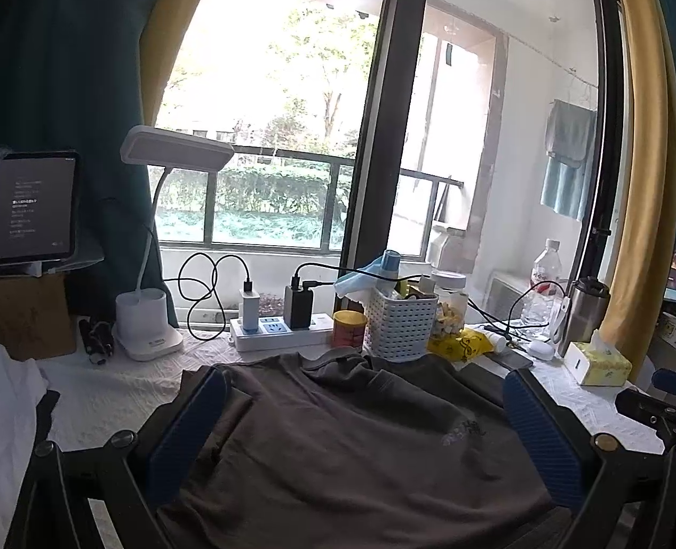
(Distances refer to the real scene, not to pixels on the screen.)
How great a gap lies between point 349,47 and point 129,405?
831 mm

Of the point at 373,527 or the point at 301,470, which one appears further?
the point at 301,470

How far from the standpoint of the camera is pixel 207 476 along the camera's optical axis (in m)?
0.249

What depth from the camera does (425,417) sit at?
369 millimetres

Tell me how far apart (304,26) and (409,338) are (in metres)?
0.737

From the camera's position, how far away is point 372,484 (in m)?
0.278

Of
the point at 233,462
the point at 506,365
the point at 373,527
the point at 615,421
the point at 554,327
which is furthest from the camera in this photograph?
the point at 554,327

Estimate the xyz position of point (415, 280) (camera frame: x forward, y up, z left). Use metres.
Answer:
(0.581, -0.010, -0.139)

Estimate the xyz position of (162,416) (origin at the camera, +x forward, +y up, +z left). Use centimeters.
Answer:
(7.8, -4.0, 5.1)

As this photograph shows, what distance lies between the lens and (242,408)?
0.356m

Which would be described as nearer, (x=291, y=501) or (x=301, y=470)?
(x=291, y=501)

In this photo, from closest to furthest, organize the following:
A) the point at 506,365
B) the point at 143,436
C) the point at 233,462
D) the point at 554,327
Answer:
the point at 143,436
the point at 233,462
the point at 506,365
the point at 554,327

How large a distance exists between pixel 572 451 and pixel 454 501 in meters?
0.275

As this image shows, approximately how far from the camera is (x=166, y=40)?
34.3 centimetres

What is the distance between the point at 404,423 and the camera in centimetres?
37.5

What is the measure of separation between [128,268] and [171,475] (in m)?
0.474

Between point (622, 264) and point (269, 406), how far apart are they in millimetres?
866

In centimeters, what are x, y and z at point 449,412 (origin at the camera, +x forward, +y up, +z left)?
(36.9, -17.4, -13.7)

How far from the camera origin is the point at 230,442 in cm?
30.0

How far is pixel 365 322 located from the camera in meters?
0.537

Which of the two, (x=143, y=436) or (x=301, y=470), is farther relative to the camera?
(x=301, y=470)

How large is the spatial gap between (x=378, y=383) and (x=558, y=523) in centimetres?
28.7

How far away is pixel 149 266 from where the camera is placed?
46.0 centimetres
